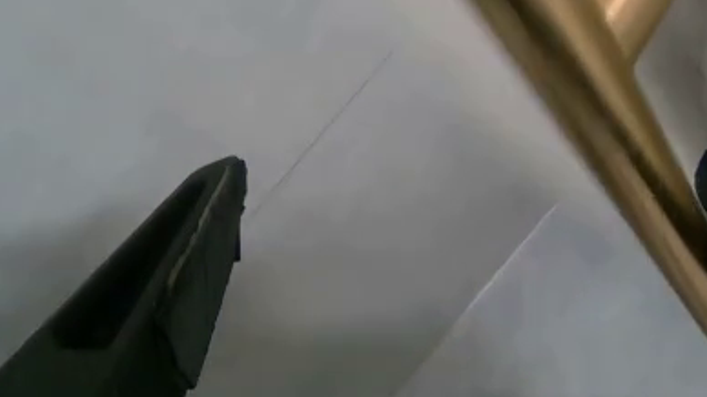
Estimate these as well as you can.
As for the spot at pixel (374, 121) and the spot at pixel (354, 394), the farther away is the spot at pixel (354, 394).
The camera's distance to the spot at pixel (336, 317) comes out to 72 centimetres.
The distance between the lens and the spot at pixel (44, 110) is 48 centimetres.
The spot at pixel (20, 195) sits 51 centimetres from the camera.
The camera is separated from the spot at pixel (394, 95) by 58 centimetres.
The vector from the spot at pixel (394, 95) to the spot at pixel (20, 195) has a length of 33 centimetres.
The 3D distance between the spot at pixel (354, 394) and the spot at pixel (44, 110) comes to 54 centimetres.
